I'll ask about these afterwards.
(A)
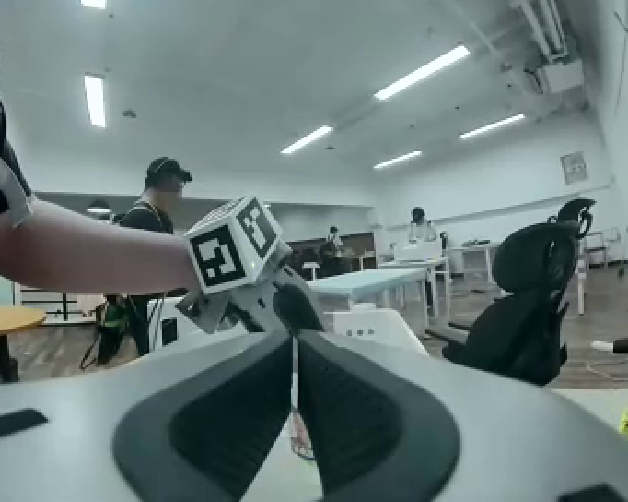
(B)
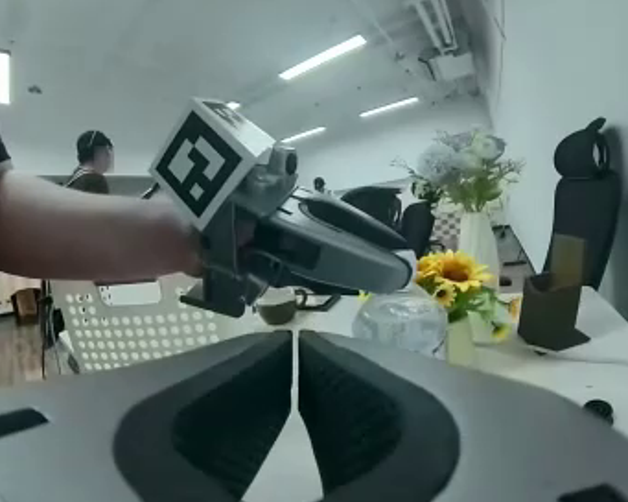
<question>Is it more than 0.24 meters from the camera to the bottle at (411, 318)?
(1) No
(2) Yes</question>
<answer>1</answer>
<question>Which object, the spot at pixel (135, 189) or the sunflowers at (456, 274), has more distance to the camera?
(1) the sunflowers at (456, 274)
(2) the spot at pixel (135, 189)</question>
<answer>2</answer>
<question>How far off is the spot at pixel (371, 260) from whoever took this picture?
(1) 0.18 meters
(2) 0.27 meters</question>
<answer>1</answer>
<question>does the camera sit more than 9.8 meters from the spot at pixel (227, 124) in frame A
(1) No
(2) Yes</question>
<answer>1</answer>
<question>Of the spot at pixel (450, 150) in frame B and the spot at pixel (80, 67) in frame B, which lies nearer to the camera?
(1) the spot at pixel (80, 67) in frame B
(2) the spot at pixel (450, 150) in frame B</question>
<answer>2</answer>
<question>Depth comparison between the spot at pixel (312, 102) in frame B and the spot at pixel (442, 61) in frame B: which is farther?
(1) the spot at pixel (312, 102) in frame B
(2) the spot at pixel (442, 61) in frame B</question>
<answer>1</answer>
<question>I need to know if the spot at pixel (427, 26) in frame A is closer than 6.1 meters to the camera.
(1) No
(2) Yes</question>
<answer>2</answer>
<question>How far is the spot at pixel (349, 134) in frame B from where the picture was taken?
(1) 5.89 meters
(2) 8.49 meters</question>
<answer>1</answer>
